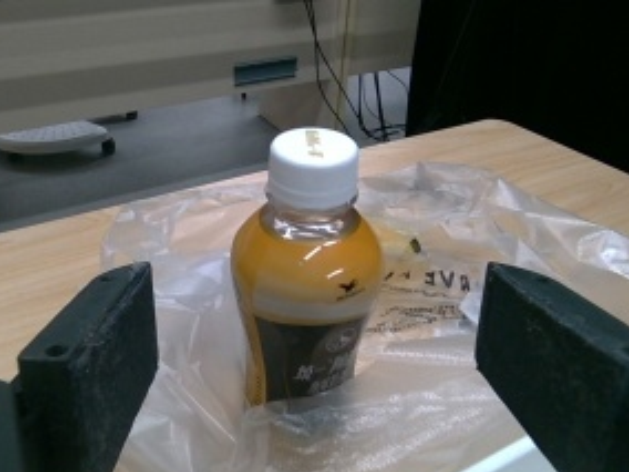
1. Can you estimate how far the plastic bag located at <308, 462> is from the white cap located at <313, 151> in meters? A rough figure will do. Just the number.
0.10
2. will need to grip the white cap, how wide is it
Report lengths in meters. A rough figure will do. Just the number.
0.03
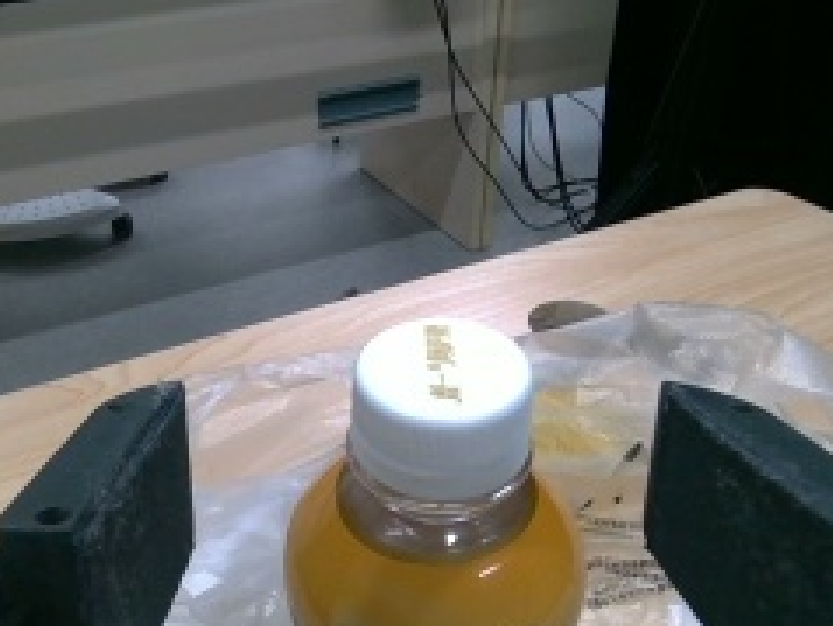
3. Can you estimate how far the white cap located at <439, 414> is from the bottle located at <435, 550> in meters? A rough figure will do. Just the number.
0.03
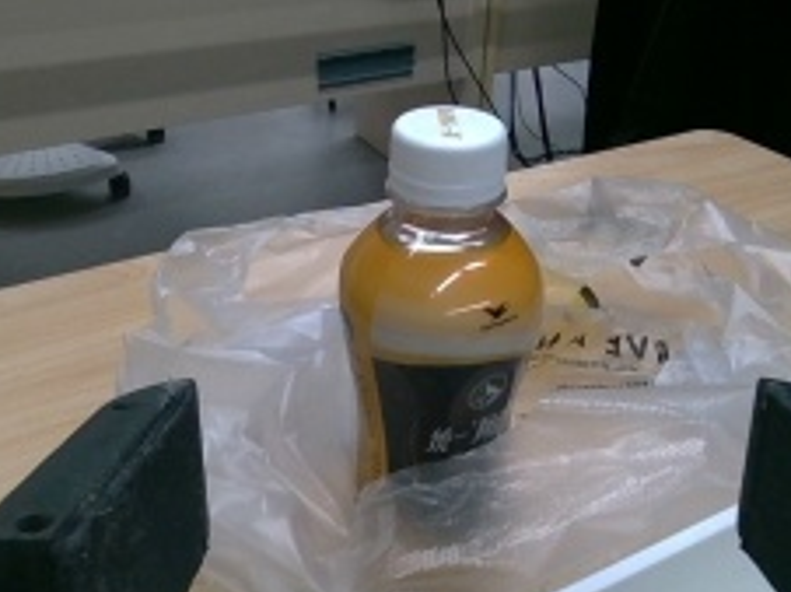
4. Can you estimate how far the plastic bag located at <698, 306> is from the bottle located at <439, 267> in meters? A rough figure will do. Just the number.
0.21
